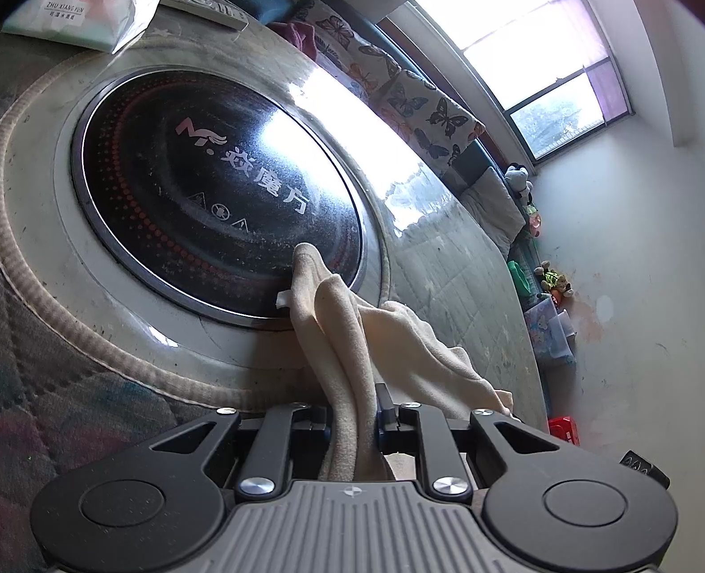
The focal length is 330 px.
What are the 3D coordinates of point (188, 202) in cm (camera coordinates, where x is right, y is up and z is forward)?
(-9.2, 4.9, 16.8)

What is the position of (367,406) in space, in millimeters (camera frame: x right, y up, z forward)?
(6, -46, 122)

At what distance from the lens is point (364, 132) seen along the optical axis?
0.418m

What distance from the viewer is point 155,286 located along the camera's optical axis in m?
0.133

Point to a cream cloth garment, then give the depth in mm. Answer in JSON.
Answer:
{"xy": [347, 335], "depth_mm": 139}

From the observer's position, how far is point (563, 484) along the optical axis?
51 millimetres

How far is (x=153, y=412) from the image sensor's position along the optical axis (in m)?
0.106

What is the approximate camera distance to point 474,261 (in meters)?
0.514

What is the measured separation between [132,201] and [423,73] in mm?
2068

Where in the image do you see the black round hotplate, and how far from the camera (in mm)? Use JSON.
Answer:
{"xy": [209, 188], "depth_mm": 184}

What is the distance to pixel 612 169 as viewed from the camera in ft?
6.964

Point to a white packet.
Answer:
(80, 18)

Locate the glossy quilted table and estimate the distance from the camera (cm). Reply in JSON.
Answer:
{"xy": [464, 282], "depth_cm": 43.2}

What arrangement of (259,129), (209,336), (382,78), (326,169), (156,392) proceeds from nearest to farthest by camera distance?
(156,392) → (209,336) → (259,129) → (326,169) → (382,78)

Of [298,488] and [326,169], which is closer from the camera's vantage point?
[298,488]

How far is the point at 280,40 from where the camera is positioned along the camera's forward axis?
0.384 m

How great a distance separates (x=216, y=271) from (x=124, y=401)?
83 millimetres

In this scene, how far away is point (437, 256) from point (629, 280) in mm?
2289

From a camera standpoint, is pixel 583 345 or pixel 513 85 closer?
pixel 583 345

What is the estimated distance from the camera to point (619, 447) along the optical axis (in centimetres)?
134.5

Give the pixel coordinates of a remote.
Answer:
(209, 7)

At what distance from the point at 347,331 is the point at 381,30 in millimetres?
2041
